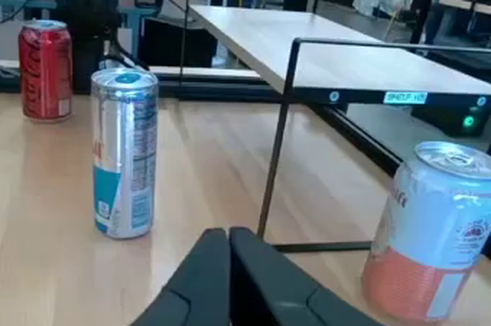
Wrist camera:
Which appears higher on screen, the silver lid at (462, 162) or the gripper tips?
the silver lid at (462, 162)
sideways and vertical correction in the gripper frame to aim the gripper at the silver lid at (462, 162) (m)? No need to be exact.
0.17 to the right, then 0.04 down
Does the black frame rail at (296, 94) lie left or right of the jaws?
right
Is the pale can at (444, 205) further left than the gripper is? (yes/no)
no
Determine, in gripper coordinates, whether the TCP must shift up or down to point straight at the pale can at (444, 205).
down
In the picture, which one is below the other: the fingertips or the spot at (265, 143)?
the fingertips
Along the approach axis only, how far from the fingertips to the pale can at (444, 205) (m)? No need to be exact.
0.17
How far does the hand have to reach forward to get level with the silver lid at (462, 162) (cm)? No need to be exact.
19
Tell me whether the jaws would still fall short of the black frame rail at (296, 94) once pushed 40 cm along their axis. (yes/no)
no
